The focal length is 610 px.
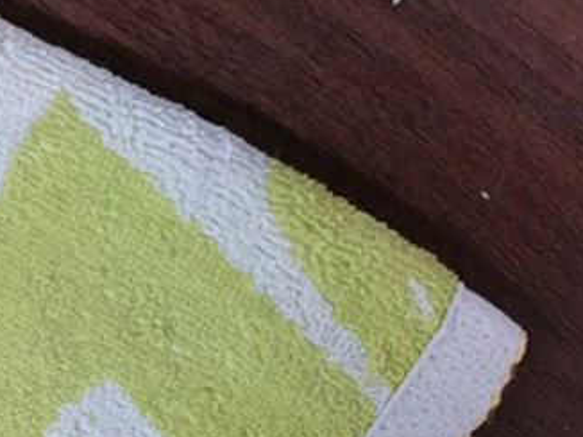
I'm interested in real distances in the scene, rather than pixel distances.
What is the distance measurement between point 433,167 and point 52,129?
6.6 centimetres

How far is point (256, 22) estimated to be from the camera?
104 millimetres

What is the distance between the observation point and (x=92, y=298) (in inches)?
3.97

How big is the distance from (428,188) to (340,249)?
0.021 metres

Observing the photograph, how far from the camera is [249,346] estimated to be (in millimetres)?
99

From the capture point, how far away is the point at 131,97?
98mm

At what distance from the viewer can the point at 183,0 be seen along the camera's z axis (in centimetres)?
10.4

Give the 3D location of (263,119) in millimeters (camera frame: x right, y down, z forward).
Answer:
(-5, -17, 105)

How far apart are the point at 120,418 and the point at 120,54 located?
66 millimetres

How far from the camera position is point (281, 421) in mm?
100

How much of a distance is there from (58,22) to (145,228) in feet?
0.145

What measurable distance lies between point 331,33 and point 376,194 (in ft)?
0.096

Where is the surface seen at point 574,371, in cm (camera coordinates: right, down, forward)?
(5.5, 2.8, 10.5)

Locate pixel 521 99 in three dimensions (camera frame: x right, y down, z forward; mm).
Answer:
(41, -22, 103)

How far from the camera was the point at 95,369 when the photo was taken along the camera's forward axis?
102 millimetres

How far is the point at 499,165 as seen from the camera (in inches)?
4.08

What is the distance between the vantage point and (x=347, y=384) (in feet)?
0.321
